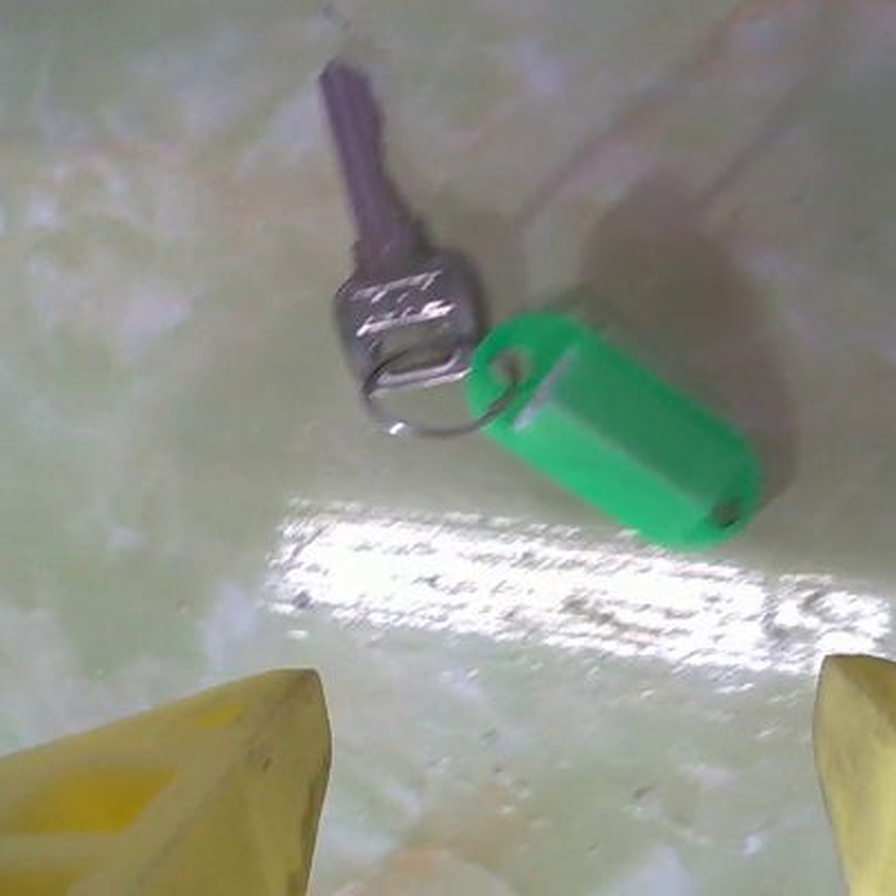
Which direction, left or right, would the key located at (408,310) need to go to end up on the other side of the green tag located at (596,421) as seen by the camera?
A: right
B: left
A
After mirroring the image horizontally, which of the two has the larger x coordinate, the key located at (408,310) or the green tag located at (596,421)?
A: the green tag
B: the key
B
